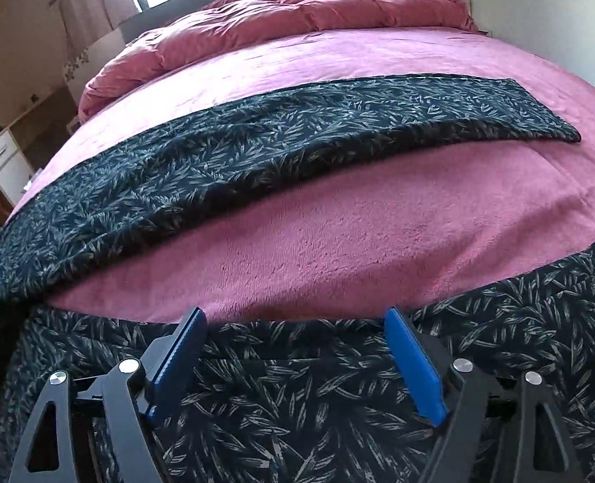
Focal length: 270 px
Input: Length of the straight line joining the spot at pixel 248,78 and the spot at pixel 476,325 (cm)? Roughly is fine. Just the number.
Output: 48
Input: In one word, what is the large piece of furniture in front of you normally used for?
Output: Sleeping
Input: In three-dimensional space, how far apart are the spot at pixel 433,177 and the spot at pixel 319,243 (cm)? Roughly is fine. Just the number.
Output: 9
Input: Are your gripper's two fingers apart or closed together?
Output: The two gripper fingers are apart, with the gripper open.
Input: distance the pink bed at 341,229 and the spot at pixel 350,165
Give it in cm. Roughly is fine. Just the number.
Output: 6
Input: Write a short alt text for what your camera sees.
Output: A robot gripper with blue-padded fingers reaches toward dark leaf-patterned fabric on a pink bed.
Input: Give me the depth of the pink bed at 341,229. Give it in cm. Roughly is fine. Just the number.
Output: 15
